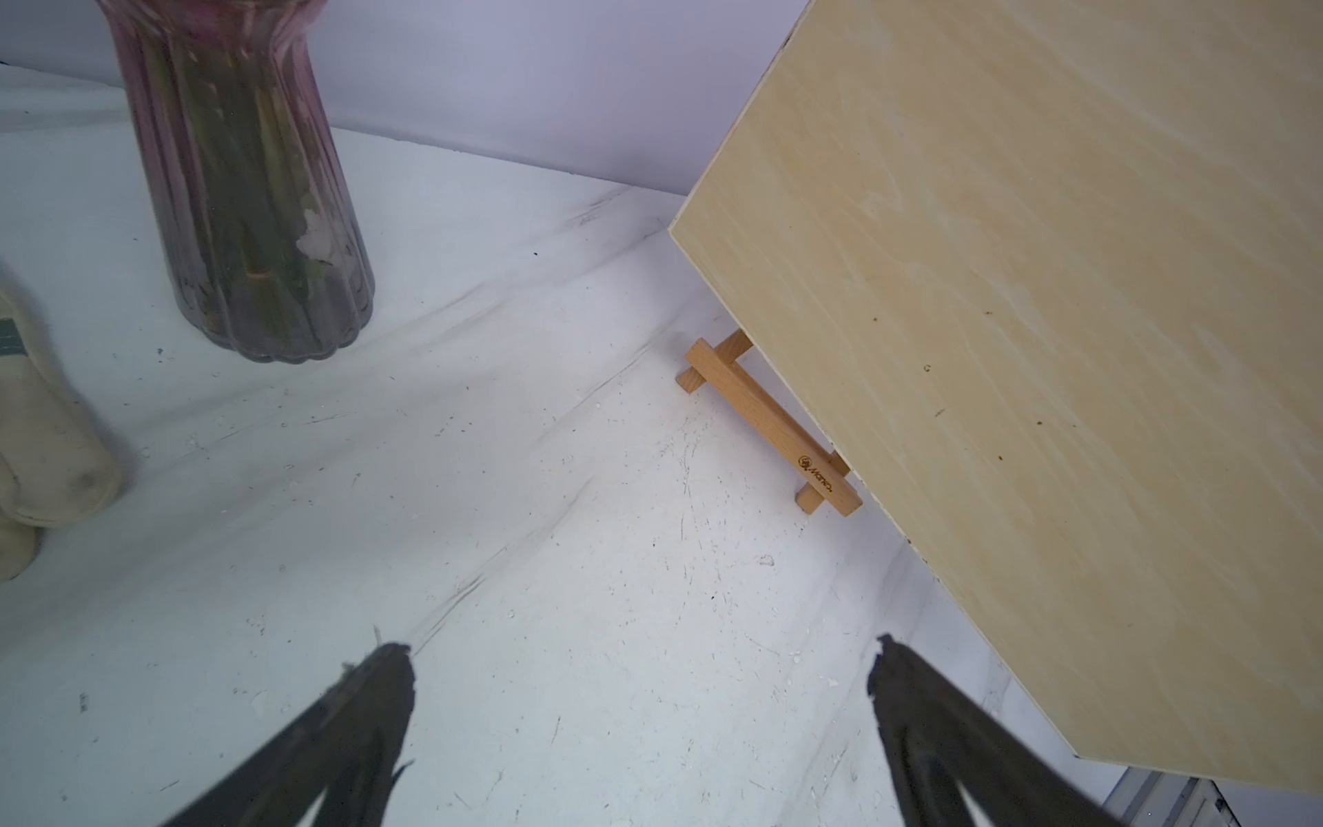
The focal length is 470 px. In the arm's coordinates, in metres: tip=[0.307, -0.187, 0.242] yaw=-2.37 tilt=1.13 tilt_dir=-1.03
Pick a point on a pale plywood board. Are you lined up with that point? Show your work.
Pale plywood board: at (999, 222)
Where the gripper would land if lowered straight down: (482, 725)
Offset right in the image ≈ 0.155 m
Offset up in the image ≈ 0.173 m
Image right, in the arm's axes = (cos(yaw), sin(yaw)) = (cos(-2.37), sin(-2.37)) = (-0.717, -0.697)
Image up, in the arm's axes = (-sin(yaw), cos(yaw)) = (0.697, -0.717)
Move = offset right × image right + offset up × image up = 0.155 × (-0.717, -0.697) + 0.173 × (0.697, -0.717) = (0.009, -0.232) m
Goal = tip + move = (0.307, -0.187) + (0.009, -0.232) = (0.316, -0.419) m
Distance to move = √(0.009² + (-0.232)²) = 0.232 m
Lined up (within 0.02 m)? 0.232 ≥ 0.02, so no
